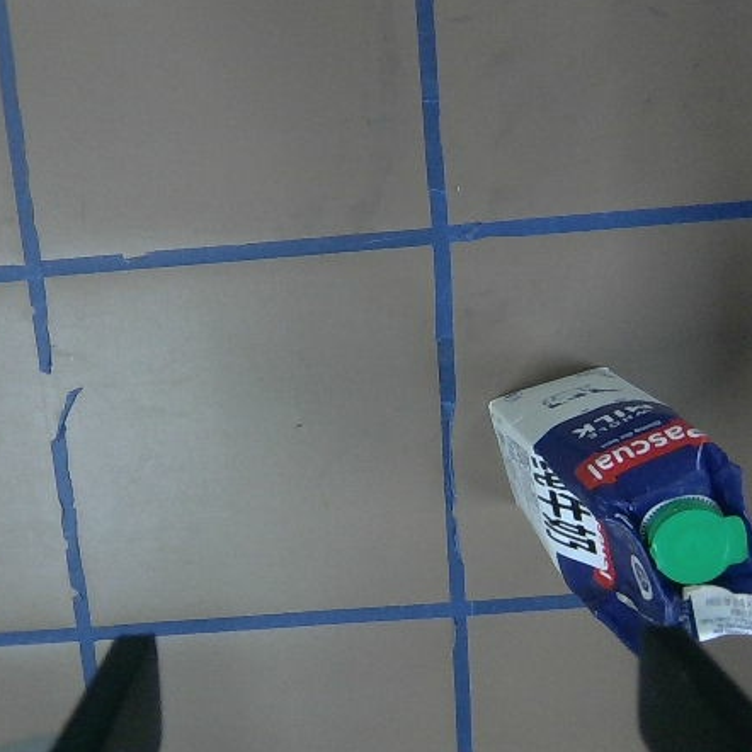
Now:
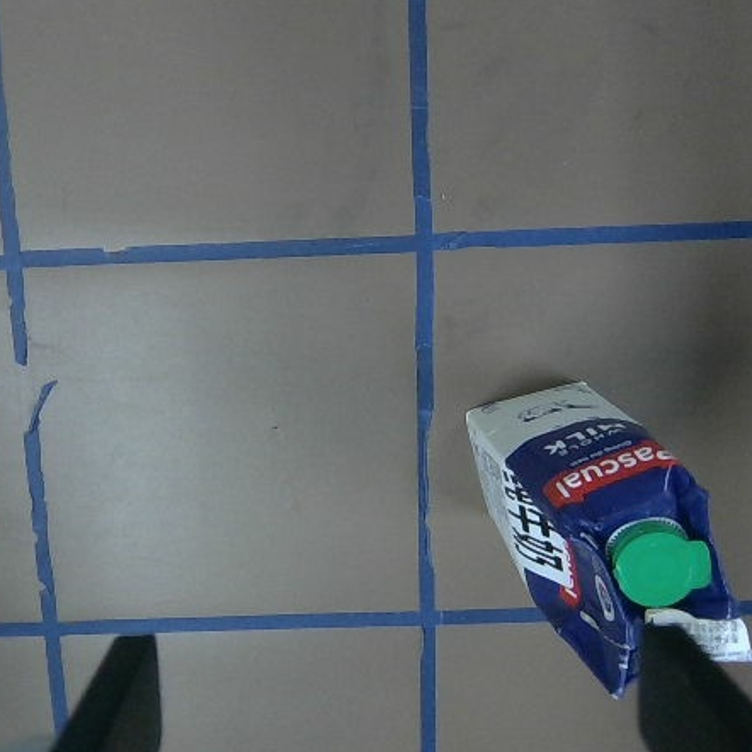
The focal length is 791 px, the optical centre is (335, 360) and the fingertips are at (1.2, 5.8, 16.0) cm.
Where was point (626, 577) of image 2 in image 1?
[663, 556]
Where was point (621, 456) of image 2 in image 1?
[652, 436]
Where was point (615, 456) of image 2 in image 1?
[645, 436]
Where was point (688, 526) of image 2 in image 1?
[722, 502]
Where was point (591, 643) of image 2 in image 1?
[629, 624]
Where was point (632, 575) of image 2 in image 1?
[668, 554]
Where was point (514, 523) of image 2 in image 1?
[545, 508]
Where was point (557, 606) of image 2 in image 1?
[592, 589]
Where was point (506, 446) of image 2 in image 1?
[533, 433]
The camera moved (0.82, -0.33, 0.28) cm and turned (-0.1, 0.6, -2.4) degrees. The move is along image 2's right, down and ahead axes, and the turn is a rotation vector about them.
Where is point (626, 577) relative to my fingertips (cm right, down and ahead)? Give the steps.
Same point in image 1: (663, 556)
Lens distortion: small
Without the rotation = (663, 556) rotated by (0.1, -0.6, 2.4) degrees = (645, 567)
Parallax in x = 645 - 626 = 19 px
Pixels from centre = 645 - 335 = 310 px
Depth = (focal length * move right - pixels from centre * move ahead) / parallax = (791 * 0.82 - 310 * 0.28) / 19 = (648.62 - 86.8) / 19 = 561.82 / 19 = 29.6 cm
Right of the camera = (x - centre x) * depth / focal length = (626 - 335) * 29.6 / 791 = 10.9 cm
Down from the camera = (y - centre y) * depth / focal length = (577 - 360) * 29.6 / 791 = 8.1 cm
From the fingertips = (right, down, depth) - fingertips = (10.9, 8.1, 29.6) - (1.2, 5.8, 16.0) = (9.7, 2.3, 13.6) cm
Between the fingers? no
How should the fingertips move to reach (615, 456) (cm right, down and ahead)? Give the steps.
Same point in image 1: (645, 436)
Lens distortion: small
Without the rotation = (645, 436) rotated by (0.1, -0.6, 2.4) degrees = (632, 447)
Parallax in x = 632 - 615 = 17 px
Pixels from centre = 632 - 335 = 297 px
Depth = (focal length * move right - pixels from centre * move ahead) / parallax = (791 * 0.82 - 297 * 0.28) / 17 = (648.62 - 83.16) / 17 = 565.46 / 17 = 33.3 cm
Right of the camera = (x - centre x) * depth / focal length = (615 - 335) * 33.3 / 791 = 11.8 cm
Down from the camera = (y - centre y) * depth / focal length = (456 - 360) * 33.3 / 791 = 4.0 cm
From the fingertips = (right, down, depth) - fingertips = (11.8, 4.0, 33.3) - (1.2, 5.8, 16.0) = (10.6, -1.8, 17.3) cm
Between the fingers? no
